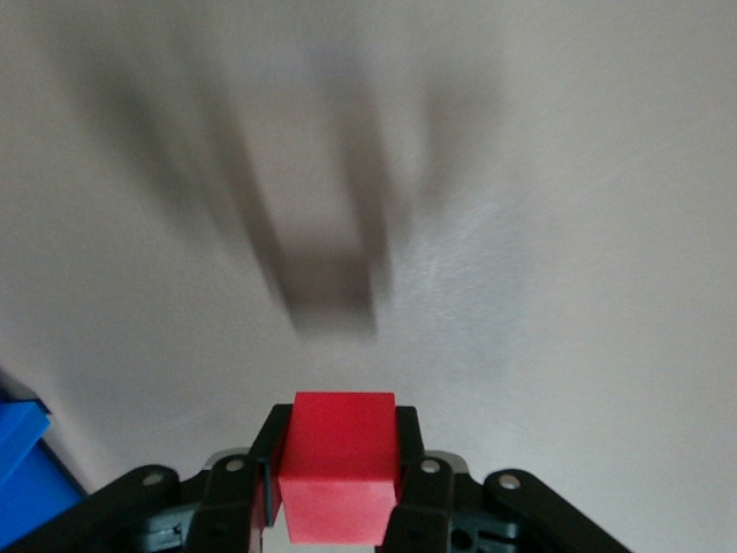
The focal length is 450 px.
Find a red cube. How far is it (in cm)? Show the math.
Pixel: (339, 461)
Edges: (280, 468), (399, 468)
Apparent span = 399 - 280 = 119 px
True span ≈ 3.4 cm
Distance from the camera = focal length × true span / apparent span = 450 × 3.4 / 119 = 12.9 cm
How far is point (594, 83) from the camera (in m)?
0.134
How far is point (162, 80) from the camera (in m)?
0.139
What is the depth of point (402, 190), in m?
0.155
